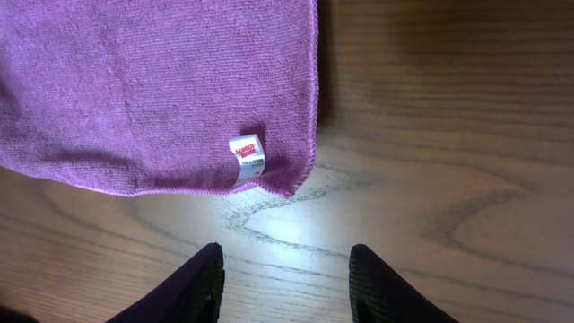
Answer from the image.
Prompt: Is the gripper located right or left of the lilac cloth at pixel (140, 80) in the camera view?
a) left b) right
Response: b) right

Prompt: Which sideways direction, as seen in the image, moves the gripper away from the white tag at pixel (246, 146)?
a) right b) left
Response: a) right

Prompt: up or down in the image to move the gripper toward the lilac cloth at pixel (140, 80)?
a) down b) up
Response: b) up

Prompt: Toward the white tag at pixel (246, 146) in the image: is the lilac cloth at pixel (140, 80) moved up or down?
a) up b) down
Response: b) down

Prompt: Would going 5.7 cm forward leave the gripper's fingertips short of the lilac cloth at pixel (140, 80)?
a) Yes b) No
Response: a) Yes

